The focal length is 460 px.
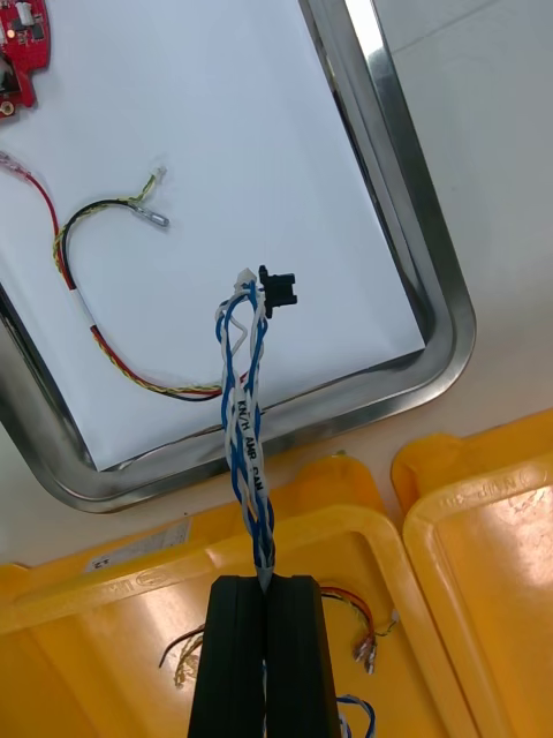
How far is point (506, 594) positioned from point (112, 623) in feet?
0.908

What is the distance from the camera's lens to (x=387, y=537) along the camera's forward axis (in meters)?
0.218

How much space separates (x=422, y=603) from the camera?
228 millimetres

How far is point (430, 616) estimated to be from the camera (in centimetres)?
23.0

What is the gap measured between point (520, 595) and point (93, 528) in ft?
0.953

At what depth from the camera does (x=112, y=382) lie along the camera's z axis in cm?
27.4

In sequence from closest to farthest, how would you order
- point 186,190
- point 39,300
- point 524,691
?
point 186,190 < point 39,300 < point 524,691

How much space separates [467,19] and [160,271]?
193 millimetres

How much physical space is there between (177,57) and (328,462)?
0.234 m

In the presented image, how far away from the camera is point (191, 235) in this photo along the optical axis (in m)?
0.246

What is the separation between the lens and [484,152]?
227 mm

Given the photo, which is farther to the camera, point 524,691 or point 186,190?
point 524,691

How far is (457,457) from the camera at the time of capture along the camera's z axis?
0.252 metres

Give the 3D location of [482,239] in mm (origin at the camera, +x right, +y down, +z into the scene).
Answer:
(114, -68, 239)

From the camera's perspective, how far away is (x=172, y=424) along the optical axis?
278mm

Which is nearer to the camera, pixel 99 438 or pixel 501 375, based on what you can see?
pixel 501 375

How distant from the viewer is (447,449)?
261 millimetres

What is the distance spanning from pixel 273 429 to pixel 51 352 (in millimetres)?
142

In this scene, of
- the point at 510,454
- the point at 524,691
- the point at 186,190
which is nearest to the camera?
the point at 510,454

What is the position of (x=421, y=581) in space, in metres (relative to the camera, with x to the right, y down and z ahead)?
(0.077, 0.106, 0.225)

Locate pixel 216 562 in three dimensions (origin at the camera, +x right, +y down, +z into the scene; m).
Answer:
(-0.026, 0.098, 0.229)

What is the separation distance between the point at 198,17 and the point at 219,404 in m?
0.198
